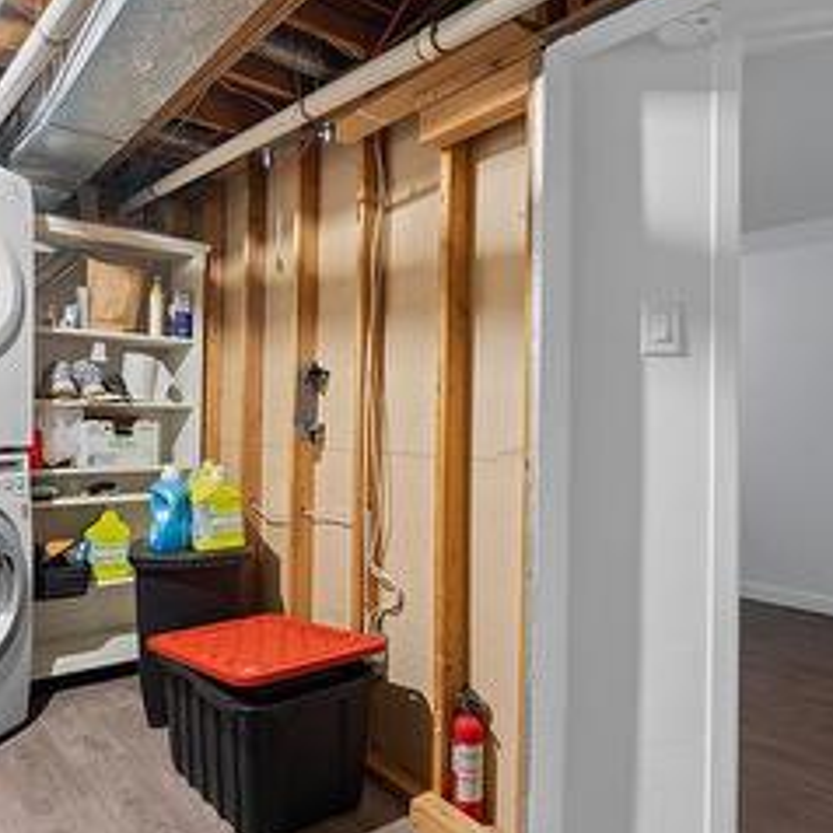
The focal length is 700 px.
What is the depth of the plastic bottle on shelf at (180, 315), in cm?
339.6
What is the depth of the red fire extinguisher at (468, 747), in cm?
192.3
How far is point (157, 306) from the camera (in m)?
3.381
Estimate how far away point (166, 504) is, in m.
2.799
